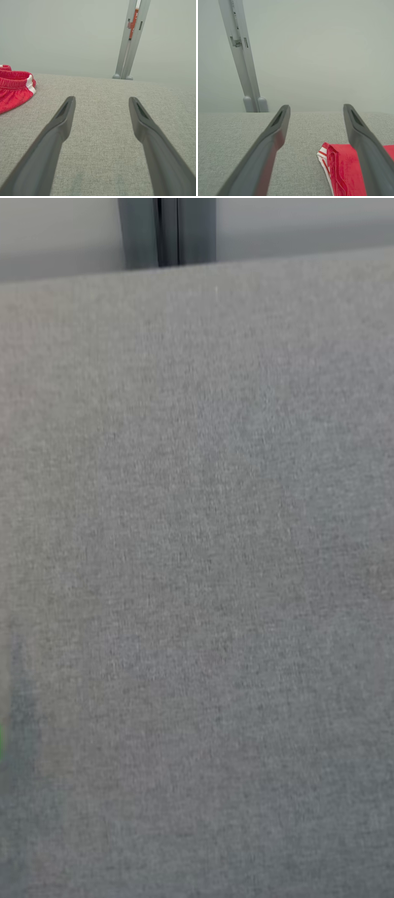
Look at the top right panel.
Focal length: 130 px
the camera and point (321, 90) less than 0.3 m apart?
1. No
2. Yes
1
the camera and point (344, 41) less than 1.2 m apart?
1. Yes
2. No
1
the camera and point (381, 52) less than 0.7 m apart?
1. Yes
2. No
1
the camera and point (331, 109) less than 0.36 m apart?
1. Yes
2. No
2
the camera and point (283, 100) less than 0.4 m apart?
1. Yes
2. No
2
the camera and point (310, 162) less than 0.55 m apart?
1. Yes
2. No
1
